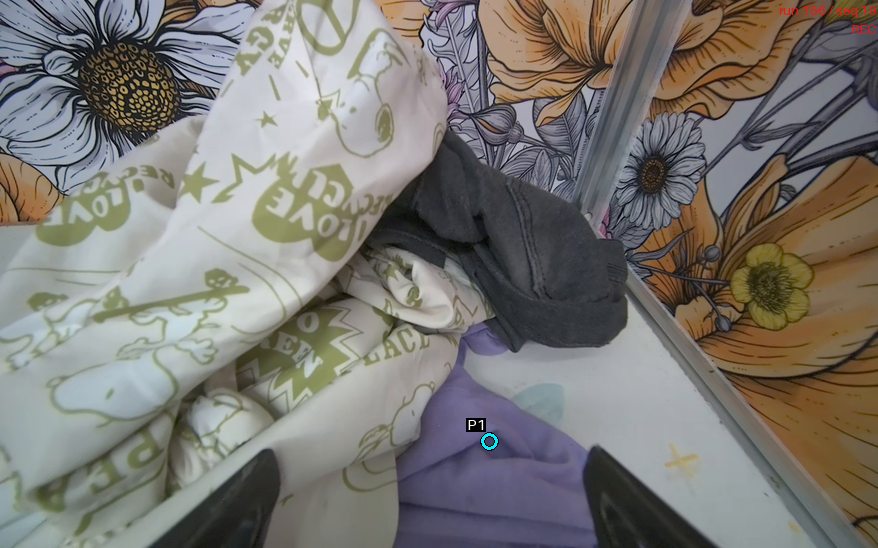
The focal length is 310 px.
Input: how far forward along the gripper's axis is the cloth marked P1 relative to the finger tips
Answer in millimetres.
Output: about 53 mm
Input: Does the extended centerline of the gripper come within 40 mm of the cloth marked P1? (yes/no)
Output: no
